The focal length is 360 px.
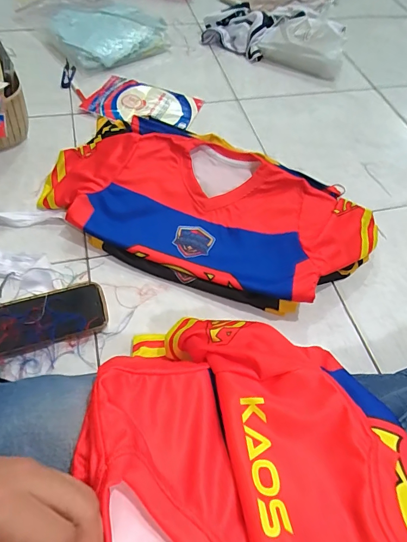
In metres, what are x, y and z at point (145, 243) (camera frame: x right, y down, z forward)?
(-0.095, -0.046, 0.597)

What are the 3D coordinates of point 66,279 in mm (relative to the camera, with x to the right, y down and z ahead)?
(-219, 13, 578)

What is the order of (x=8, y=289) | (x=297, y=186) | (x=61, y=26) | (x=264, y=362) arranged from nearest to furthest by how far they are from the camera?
(x=264, y=362)
(x=8, y=289)
(x=297, y=186)
(x=61, y=26)

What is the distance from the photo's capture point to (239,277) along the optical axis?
571 millimetres

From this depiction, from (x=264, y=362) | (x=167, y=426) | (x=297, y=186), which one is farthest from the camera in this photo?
(x=297, y=186)

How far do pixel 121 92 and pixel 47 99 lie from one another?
16.6 cm

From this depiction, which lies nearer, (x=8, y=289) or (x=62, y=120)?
(x=8, y=289)

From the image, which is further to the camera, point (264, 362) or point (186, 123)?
point (186, 123)

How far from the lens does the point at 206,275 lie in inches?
22.32

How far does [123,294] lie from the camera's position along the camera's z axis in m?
0.58

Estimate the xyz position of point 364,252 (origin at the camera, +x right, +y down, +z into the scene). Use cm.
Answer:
(26.0, -3.1, 59.4)

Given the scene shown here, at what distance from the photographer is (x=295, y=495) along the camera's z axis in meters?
0.30

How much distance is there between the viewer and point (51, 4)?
901 millimetres

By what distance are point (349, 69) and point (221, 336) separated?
2.528 feet

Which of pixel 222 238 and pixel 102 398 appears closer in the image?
pixel 102 398

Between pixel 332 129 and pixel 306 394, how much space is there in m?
0.63

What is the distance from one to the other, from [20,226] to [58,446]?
0.43 metres

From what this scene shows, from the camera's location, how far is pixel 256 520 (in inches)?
11.21

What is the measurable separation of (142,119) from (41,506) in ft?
1.99

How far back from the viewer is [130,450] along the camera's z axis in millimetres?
295

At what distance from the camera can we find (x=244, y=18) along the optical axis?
0.88 metres

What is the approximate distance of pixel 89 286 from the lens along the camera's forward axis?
0.57m

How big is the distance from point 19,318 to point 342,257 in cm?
49.0
